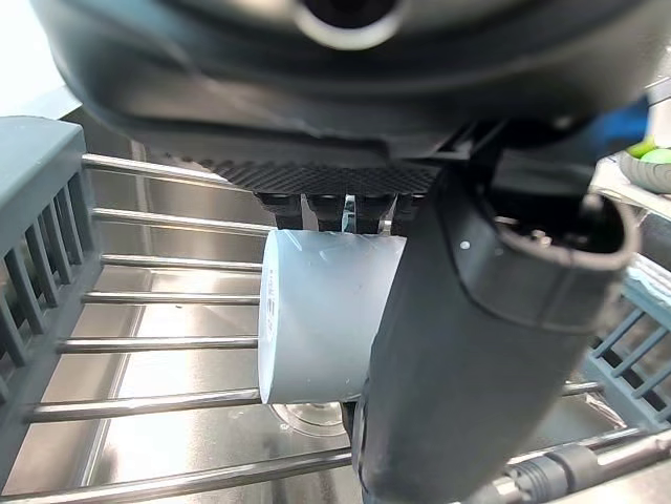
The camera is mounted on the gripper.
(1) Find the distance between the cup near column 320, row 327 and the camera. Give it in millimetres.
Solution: 109 millimetres
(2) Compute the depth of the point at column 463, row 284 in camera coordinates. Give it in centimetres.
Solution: 5.1 centimetres
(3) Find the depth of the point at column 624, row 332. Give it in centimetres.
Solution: 22.2 centimetres
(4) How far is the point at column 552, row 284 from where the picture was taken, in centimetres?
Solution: 4.6 centimetres
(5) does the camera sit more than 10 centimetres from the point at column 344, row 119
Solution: nope
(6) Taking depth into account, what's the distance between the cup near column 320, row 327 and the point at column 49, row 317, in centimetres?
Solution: 15.0 centimetres
